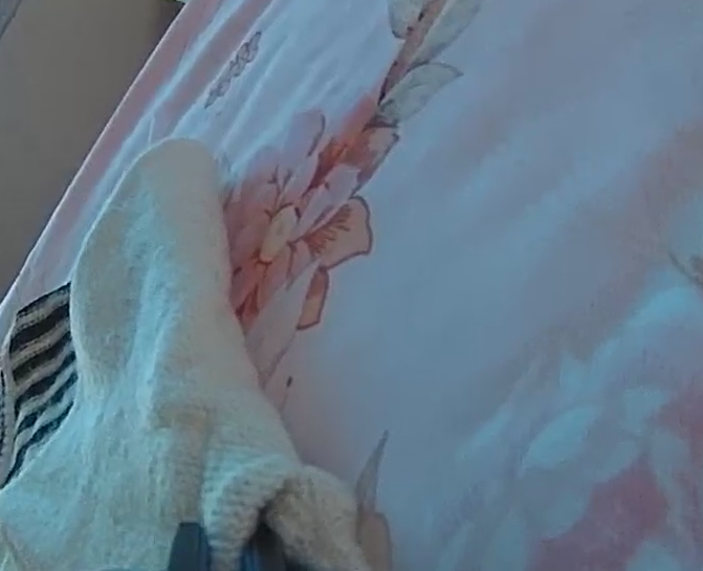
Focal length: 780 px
Tell me if pixel 278,423 is farther away than pixel 471,498. Return a boolean.
true
Let me know the depth of pixel 328,336. [cm]
17.6 centimetres
When you look at this picture and think about how far things are from the camera, which would you say is nearer, pixel 501,140 or pixel 504,460?
pixel 504,460
